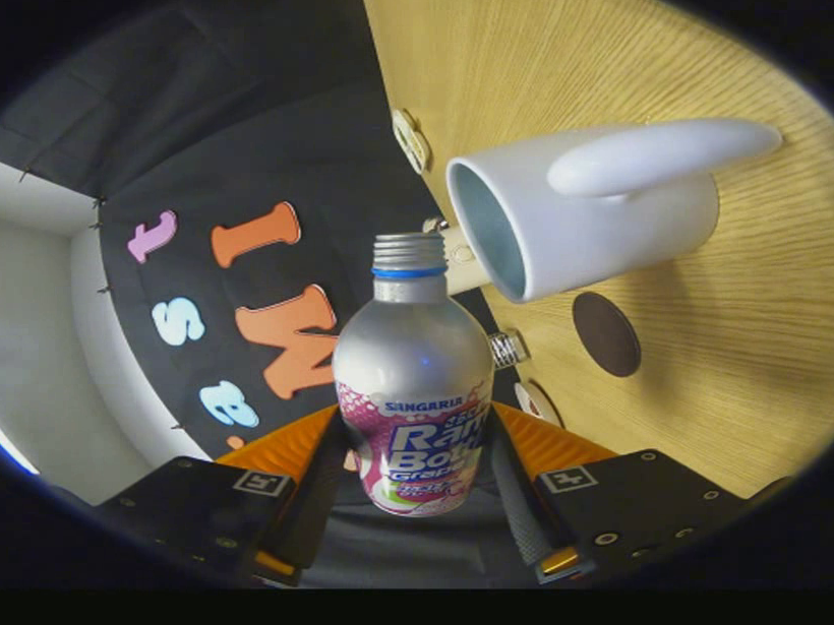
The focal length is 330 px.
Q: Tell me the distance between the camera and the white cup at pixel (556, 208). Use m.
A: 0.076 meters
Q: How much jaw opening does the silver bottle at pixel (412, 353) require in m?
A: 0.056 meters
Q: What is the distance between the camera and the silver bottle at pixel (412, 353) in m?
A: 0.103 meters
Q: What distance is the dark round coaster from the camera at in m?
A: 0.194 meters
